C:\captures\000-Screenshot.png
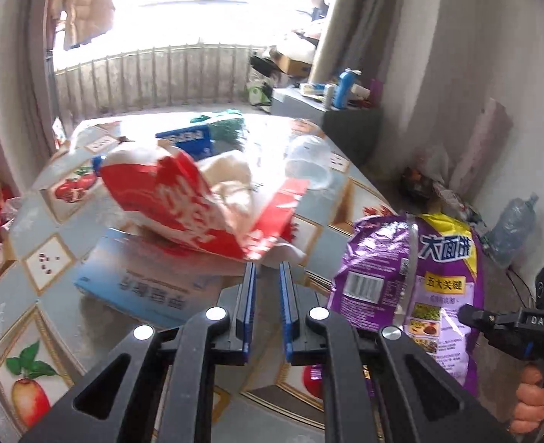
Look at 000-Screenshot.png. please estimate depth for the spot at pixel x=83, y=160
12.4 inches
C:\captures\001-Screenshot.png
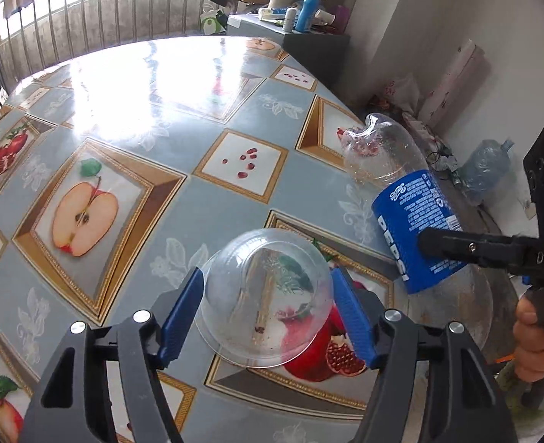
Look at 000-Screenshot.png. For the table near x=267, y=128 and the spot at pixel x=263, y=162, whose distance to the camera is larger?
the table near x=267, y=128
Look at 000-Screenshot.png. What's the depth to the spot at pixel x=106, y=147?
14.0 inches
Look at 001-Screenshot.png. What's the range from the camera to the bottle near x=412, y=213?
5.7 inches
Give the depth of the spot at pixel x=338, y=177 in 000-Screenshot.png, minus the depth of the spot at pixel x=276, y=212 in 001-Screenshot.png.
7.5 inches
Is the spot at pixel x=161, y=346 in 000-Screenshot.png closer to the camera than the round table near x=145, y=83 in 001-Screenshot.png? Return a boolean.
true
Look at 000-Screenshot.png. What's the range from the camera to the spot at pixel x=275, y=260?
8.6 inches
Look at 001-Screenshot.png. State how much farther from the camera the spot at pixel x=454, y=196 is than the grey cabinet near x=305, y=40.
11.4 inches
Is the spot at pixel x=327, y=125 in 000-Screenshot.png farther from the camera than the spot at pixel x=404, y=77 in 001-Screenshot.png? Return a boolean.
false
